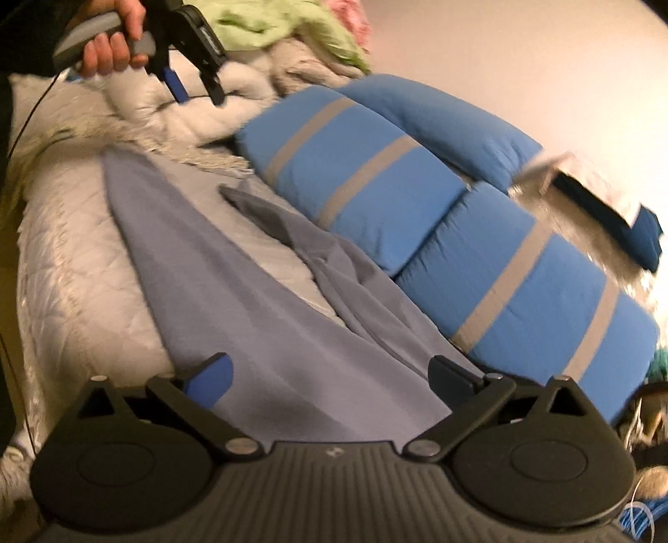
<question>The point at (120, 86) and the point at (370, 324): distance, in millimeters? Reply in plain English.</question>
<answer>Measured point to point, the point at (120, 86) and the point at (370, 324) are 787 millimeters apart.</answer>
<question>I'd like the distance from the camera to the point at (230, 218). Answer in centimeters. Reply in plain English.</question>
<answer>The distance from the camera to the point at (230, 218) is 46.0 centimeters.</answer>
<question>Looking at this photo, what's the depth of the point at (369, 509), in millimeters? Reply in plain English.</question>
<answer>Measured from the camera, the point at (369, 509) is 39 millimeters away.</answer>
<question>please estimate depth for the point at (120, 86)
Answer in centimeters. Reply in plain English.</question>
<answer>Looking through the camera, the point at (120, 86) is about 52.0 centimeters away.</answer>
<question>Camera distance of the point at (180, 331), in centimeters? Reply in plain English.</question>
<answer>The point at (180, 331) appears at a camera distance of 18.7 centimeters.</answer>
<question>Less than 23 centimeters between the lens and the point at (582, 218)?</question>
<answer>no</answer>
